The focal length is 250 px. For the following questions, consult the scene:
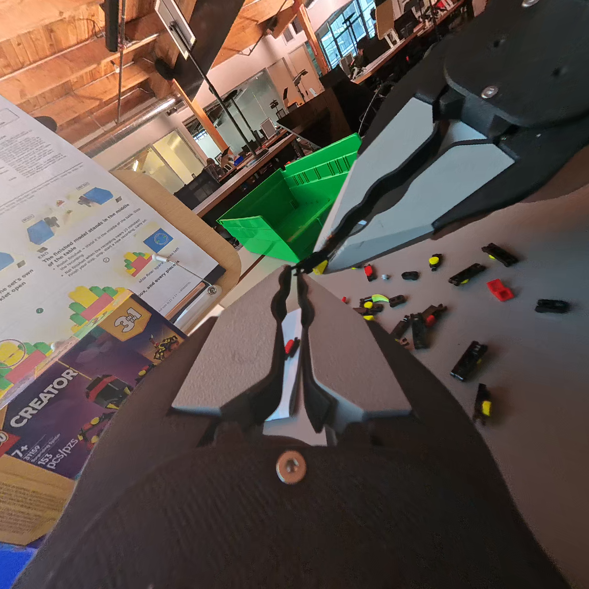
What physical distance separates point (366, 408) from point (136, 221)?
385 millimetres

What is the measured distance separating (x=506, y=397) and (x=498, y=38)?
17.9cm

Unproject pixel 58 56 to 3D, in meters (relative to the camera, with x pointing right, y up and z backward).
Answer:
(-3.607, 3.631, -3.776)

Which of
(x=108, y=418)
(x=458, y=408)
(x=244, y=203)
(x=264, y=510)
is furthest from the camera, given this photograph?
(x=244, y=203)

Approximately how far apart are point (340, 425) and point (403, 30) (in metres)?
4.127

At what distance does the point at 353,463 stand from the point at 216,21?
6167mm

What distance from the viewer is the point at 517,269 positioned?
7.46 inches

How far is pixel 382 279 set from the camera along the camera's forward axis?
0.881 ft

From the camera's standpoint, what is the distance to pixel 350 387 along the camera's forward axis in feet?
0.229

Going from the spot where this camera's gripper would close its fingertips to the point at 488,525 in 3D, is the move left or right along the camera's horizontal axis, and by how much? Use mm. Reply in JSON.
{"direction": "right", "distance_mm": 34}

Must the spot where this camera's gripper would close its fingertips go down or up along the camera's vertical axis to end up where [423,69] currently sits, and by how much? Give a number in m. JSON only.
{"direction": "up", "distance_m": 0.105}

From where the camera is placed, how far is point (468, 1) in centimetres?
321.6

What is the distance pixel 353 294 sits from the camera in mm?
277

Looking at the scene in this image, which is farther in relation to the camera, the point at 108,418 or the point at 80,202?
the point at 80,202

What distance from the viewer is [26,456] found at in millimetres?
193

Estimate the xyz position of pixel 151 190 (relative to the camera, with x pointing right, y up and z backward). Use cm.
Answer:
(-20.8, 15.1, -35.9)

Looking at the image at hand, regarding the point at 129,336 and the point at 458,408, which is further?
the point at 129,336

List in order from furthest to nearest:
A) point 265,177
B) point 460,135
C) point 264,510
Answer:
point 265,177, point 460,135, point 264,510

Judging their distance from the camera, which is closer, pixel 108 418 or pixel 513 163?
pixel 513 163

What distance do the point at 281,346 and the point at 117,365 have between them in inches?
8.37

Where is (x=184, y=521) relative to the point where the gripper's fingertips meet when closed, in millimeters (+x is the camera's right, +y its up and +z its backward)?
(-19, -54, 109)

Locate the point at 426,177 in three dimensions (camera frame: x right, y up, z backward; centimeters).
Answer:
(6.7, 5.9, -12.5)

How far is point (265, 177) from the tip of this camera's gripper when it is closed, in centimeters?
200.3

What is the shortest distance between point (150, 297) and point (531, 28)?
379 millimetres

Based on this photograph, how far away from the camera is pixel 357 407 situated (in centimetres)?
6.5

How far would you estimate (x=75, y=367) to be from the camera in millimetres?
207

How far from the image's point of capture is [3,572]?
0.225m
